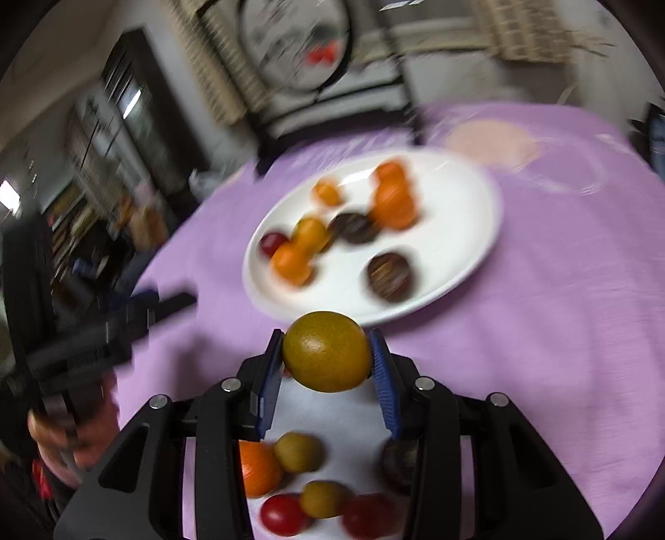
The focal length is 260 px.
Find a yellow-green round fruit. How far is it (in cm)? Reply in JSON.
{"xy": [327, 351], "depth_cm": 10.0}
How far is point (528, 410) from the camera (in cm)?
10.0
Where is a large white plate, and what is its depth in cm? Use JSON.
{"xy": [457, 233], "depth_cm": 20.3}
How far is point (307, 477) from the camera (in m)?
0.13
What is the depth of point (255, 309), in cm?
24.8
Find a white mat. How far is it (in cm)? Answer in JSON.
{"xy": [333, 420], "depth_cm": 15.2}
